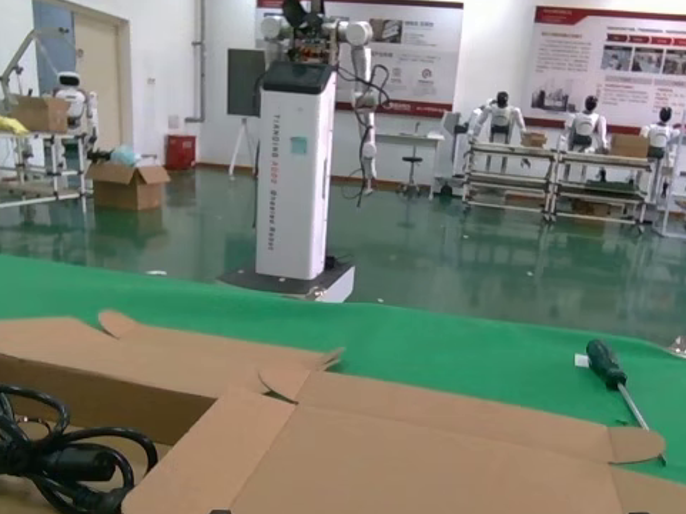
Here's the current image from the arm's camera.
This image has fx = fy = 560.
1. For this photo, is point (421, 36) or point (10, 349) closer to the camera?
point (10, 349)
2. Quick one: depth of point (140, 62)?
6.35 metres
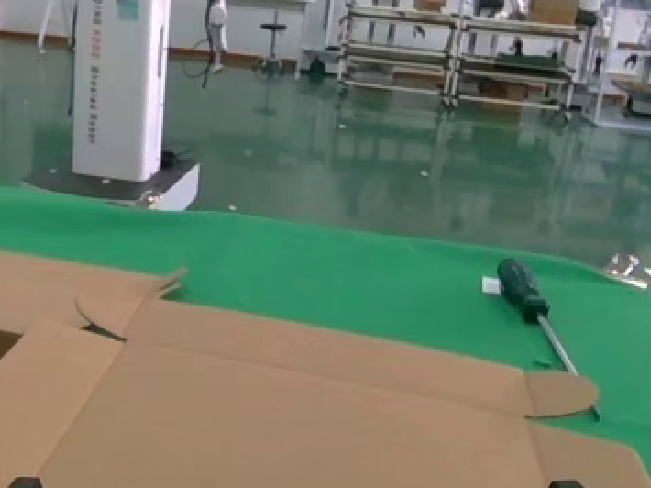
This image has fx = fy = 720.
3. For this photo, is point (290, 37) or point (600, 327) closer to the camera?
point (600, 327)
4. Quick one: depth of point (296, 259)?
0.73 metres
